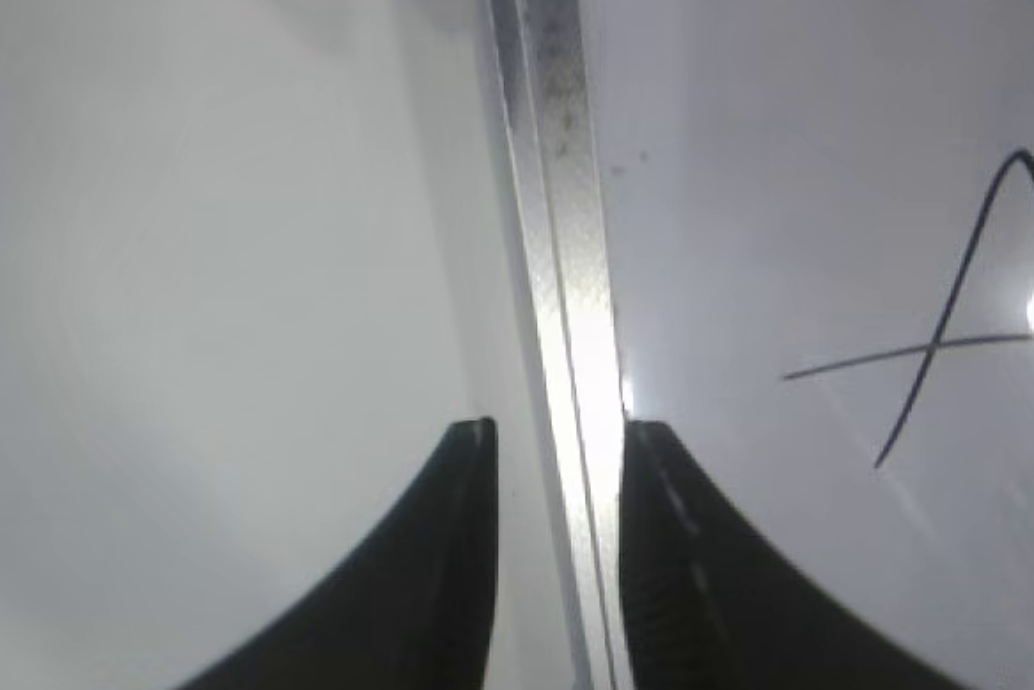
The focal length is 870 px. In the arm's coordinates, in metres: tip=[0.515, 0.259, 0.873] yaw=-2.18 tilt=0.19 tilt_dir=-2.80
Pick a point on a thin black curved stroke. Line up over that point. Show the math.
Thin black curved stroke: at (1022, 158)
Spot straight below the gripper: (504, 260)
Gap right in the picture ≈ 0.114 m
Gap up in the picture ≈ 0.018 m
Picture right, in the arm's axes = (cos(yaw), sin(yaw)) = (cos(-2.18), sin(-2.18)) = (-0.572, -0.820)
Picture up, in the arm's axes = (-sin(yaw), cos(yaw)) = (0.820, -0.572)
Move = gap right * picture right + gap up * picture up = 0.114 * (-0.572, -0.820) + 0.018 * (0.820, -0.572) = (-0.050, -0.104) m
Goal = tip + move = (0.515, 0.259) + (-0.050, -0.104) = (0.465, 0.155) m
Distance to move = sqrt((-0.050)^2 + (-0.104)^2) = 0.115 m
Lined up before moving (within 0.02 m)? 0.115 >= 0.02, so no
